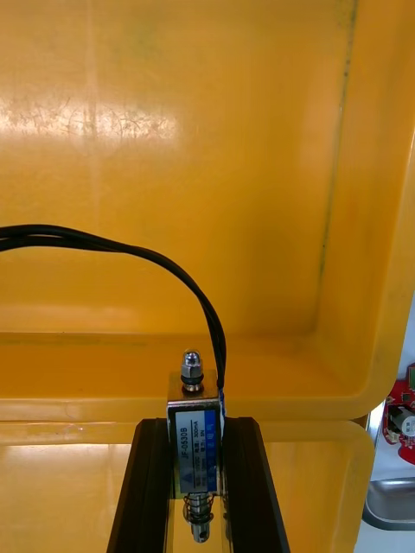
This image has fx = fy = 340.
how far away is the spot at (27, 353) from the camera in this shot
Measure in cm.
Roughly 21.4 cm
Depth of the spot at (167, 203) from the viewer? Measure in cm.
Roughly 21.6 cm
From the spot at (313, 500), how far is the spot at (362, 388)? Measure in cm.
Roughly 11.5 cm
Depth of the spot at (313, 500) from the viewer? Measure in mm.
Roughly 240 mm
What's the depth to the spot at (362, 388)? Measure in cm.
Roughly 18.5 cm
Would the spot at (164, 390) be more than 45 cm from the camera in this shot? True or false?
False
